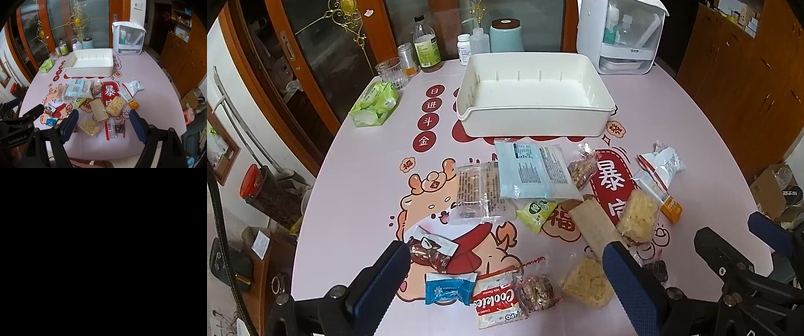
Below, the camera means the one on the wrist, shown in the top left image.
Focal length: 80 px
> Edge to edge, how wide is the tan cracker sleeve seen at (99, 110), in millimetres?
56 mm
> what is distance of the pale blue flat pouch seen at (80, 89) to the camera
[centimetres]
36.7 cm
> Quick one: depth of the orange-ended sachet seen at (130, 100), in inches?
14.2 in
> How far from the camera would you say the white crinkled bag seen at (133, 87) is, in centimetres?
37.7 cm
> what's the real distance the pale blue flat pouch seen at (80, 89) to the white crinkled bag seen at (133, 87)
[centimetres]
26.0 cm
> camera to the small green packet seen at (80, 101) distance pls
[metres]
0.367 m
